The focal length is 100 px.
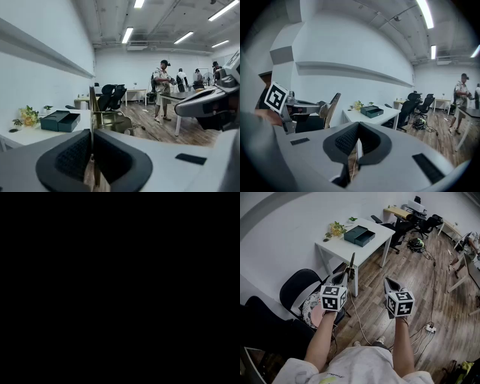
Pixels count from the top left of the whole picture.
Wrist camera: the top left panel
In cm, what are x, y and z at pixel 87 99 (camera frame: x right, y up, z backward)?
(-67.5, -8.0, -196.9)

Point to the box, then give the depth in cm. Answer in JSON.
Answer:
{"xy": [60, 120], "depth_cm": 57.6}

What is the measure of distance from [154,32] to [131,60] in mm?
1740

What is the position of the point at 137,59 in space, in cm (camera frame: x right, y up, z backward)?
(98.1, 183.0, -490.2)

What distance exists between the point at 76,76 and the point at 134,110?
2531mm

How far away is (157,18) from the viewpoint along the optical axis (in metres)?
2.96

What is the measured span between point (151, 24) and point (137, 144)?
4539mm

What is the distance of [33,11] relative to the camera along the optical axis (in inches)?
14.64

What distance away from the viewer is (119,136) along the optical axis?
0.326ft

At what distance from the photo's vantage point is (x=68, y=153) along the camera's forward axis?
69 millimetres

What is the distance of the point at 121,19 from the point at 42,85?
11.060 feet

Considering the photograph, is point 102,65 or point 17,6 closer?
point 17,6

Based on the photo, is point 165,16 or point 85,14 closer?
point 85,14

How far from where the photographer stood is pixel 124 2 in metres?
2.02

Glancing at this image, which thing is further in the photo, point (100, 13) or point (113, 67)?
point (113, 67)

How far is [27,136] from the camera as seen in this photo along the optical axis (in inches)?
15.17

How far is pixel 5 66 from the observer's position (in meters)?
0.34

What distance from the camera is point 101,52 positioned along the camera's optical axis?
15.148 feet
